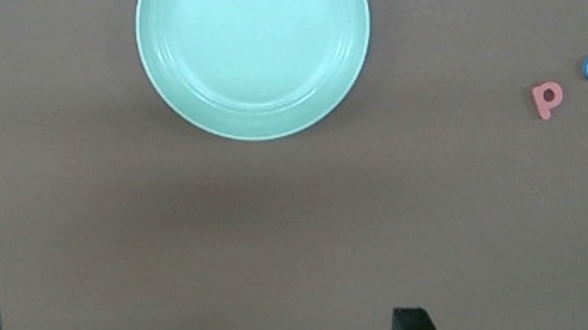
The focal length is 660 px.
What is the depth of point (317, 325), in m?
0.64
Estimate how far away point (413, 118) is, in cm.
59.7
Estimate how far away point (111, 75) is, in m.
0.59
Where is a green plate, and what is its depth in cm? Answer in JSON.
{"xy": [253, 7], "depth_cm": 57.6}
